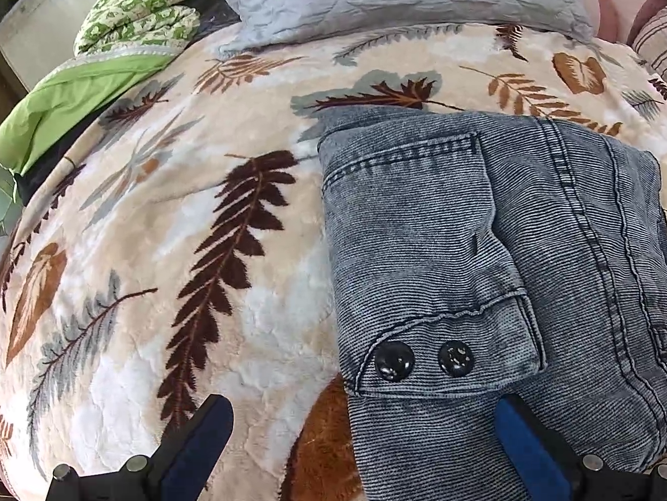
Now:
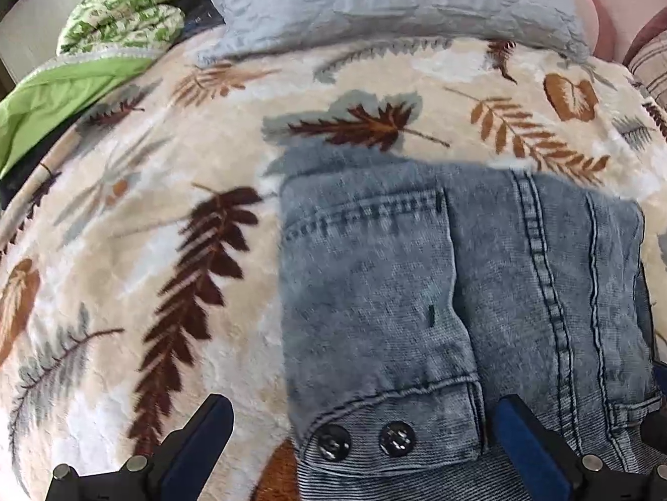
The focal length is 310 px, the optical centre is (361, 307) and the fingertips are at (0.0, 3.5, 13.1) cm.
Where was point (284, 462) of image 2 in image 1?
[330, 407]
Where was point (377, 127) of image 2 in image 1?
[401, 99]
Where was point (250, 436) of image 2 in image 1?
[293, 380]
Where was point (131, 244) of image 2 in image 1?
[166, 209]
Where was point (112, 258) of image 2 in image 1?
[146, 222]
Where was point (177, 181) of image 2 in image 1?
[211, 154]
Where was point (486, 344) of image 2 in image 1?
[530, 263]
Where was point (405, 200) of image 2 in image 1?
[443, 142]
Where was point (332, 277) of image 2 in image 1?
[380, 209]
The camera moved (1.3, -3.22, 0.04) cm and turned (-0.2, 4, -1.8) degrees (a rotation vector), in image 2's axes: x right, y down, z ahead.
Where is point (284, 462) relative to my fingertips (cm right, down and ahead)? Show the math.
In image 1: (330, 407)
Lens distortion: too large to triangulate
Estimated depth ≈ 14.1 cm
Right of the camera ≈ -3.9 cm
Down from the camera ≈ 7.9 cm
From the fingertips = (right, down, depth) - fingertips = (-3.9, 7.9, 14.1) - (0.0, 3.5, 13.1) = (-3.9, 4.4, 1.0) cm
Is that point where the fingertips would close? no
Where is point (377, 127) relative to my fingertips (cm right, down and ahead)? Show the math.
In image 1: (401, 99)
Lens distortion: too large to triangulate
Estimated depth ≈ 23.1 cm
Right of the camera ≈ 1.3 cm
Down from the camera ≈ -15.3 cm
From the fingertips = (right, down, depth) - fingertips = (1.3, -15.3, 23.1) - (0.0, 3.5, 13.1) = (1.3, -18.8, 10.0) cm
Is that point where the fingertips would close? no
